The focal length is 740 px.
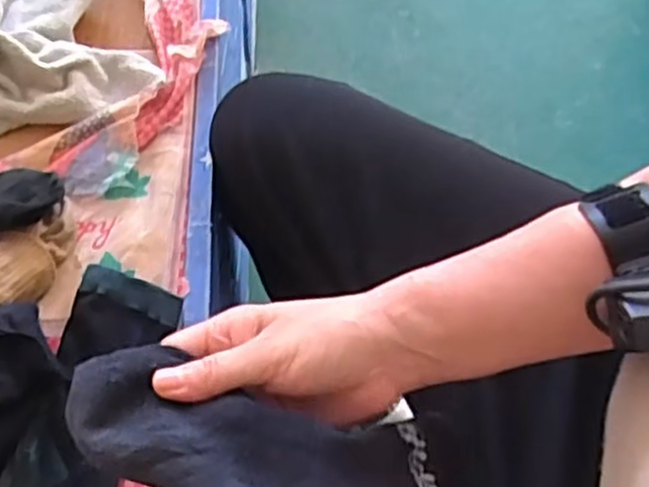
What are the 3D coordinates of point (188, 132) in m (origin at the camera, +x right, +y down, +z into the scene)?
(-0.115, -0.094, 0.608)

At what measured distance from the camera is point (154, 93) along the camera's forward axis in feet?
1.945

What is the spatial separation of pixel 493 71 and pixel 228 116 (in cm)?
82.1

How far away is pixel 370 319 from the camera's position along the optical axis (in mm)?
386

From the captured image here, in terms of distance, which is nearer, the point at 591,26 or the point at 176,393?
the point at 176,393

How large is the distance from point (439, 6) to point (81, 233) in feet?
3.228

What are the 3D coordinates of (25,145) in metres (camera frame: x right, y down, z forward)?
(-0.256, -0.083, 0.605)

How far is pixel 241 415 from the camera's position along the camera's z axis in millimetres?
360

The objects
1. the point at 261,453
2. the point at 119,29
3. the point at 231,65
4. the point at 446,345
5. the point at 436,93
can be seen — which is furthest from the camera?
the point at 436,93

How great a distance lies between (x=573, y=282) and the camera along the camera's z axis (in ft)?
1.271

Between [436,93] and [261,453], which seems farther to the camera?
[436,93]

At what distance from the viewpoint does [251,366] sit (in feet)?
1.228

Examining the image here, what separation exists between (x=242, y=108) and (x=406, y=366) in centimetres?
27.0

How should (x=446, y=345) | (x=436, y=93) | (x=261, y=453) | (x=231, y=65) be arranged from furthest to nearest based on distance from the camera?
(x=436, y=93) > (x=231, y=65) > (x=446, y=345) > (x=261, y=453)

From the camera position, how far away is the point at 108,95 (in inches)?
24.19

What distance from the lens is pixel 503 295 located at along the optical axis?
393 mm

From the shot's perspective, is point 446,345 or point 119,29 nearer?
point 446,345

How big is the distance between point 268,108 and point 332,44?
78.8 cm

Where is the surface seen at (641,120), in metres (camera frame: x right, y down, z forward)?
(0.523, -0.212, 1.276)

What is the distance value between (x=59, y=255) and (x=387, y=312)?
28.4 centimetres

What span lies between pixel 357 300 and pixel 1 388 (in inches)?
9.27

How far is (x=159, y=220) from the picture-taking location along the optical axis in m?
0.572

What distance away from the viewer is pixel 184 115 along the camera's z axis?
0.611 m
